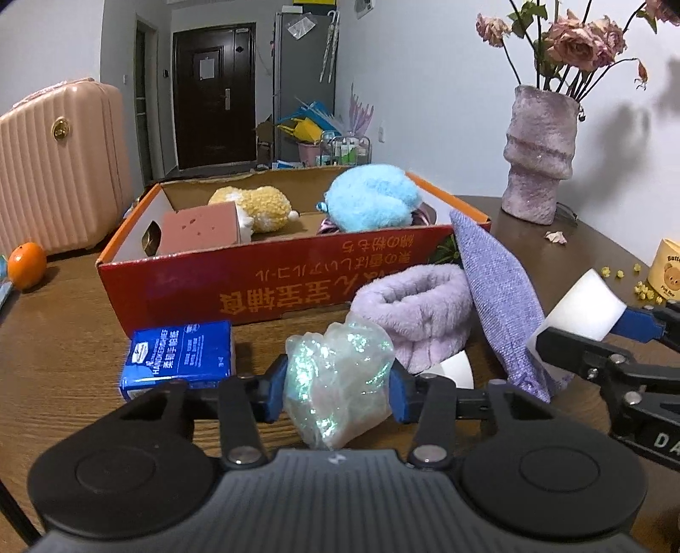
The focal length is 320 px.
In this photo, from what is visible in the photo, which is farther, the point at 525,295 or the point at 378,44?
the point at 378,44

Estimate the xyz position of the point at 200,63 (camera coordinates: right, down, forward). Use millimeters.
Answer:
(-1902, -3039, 3290)

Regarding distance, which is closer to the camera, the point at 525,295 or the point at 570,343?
the point at 570,343

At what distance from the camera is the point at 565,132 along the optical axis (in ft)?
1.238

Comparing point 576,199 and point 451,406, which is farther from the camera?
point 576,199

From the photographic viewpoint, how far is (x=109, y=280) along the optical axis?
0.597ft

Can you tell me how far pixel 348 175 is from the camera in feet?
0.933

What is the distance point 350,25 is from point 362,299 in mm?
2604

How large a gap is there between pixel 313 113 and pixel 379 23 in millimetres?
941

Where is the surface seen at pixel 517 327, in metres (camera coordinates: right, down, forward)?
(0.107, 0.026, 0.168)

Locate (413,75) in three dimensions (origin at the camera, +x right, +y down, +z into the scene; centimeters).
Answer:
(34.6, -96.4, 120.9)

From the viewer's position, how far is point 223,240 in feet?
0.810

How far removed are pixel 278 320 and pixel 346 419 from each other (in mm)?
138

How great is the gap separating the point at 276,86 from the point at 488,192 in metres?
2.265

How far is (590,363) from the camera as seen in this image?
0.337 ft

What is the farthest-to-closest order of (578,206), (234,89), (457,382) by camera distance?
(234,89) > (578,206) > (457,382)

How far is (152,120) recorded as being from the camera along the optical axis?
116.28 inches

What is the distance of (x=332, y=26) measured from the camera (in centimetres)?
212.5

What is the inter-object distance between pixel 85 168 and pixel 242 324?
0.298 m

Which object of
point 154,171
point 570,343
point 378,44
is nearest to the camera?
point 570,343

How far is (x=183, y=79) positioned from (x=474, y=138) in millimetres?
4263

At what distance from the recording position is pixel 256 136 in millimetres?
4104

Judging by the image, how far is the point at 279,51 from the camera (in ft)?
7.192
